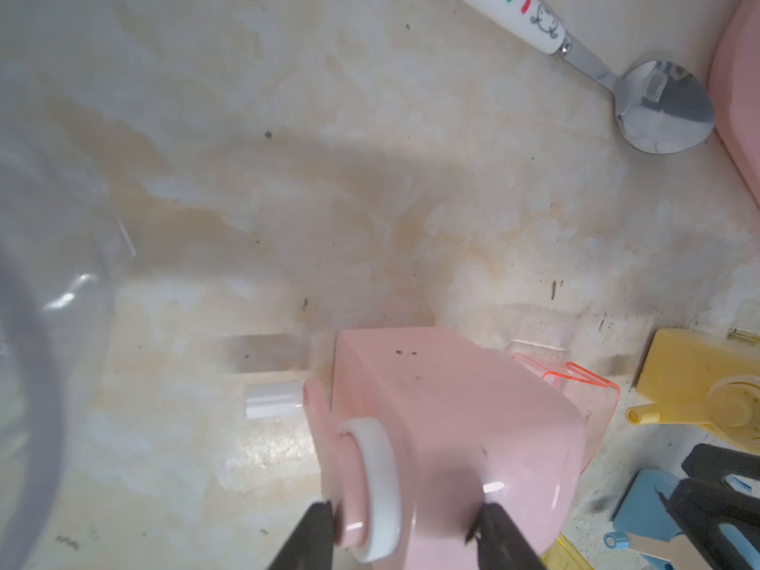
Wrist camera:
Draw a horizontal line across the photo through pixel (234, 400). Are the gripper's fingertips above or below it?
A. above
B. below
B. below
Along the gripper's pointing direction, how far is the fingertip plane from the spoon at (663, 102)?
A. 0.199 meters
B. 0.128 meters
B. 0.128 meters
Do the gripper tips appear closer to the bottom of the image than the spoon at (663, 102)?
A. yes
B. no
A. yes
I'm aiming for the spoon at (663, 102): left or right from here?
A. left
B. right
B. right
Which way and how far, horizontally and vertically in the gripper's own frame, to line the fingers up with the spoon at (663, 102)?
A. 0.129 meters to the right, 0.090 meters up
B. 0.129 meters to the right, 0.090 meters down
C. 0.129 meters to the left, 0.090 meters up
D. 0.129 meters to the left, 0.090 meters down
A. 0.129 meters to the right, 0.090 meters up
